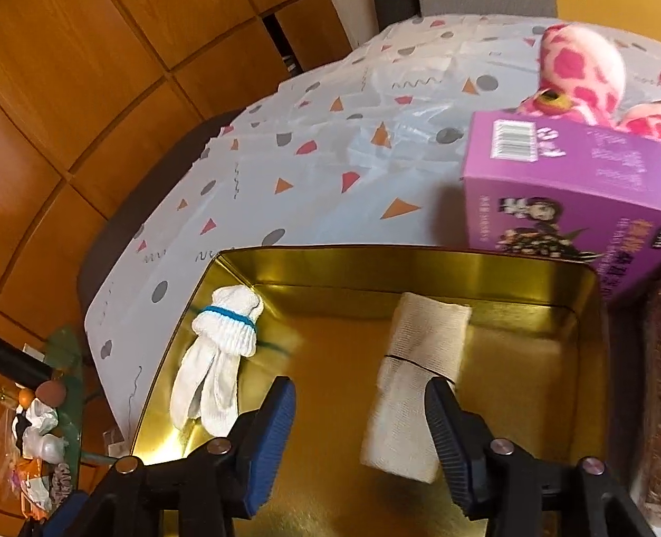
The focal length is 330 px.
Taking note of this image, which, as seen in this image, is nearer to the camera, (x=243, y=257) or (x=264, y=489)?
(x=264, y=489)

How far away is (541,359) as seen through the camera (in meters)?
0.161

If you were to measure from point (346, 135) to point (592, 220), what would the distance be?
1.012ft

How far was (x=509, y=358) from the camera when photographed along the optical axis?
0.171 meters

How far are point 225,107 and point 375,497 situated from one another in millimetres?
1059

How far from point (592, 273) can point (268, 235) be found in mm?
289

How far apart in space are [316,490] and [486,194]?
0.198 m

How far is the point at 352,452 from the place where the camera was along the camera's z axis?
0.179 meters

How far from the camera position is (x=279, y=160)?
16.38 inches

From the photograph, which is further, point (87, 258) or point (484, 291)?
point (87, 258)

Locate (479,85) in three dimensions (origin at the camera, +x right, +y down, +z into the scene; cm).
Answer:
(19.2, -25.2, 35.3)

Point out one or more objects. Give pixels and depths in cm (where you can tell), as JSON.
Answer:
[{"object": "gold tin", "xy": [472, 267], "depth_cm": 17.4}, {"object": "white gloves", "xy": [219, 351], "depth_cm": 22.3}, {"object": "pink plush toy", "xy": [595, 69]}, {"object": "gold tray", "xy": [525, 267], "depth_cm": 15.4}]

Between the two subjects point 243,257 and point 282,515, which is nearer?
point 282,515

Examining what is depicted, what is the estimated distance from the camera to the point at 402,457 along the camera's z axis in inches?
5.16

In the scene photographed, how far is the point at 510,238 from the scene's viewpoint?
147 mm

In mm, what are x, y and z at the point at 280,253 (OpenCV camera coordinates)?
(-37, -11, 238)

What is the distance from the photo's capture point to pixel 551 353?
0.160m

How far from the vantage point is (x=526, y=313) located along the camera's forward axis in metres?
0.179
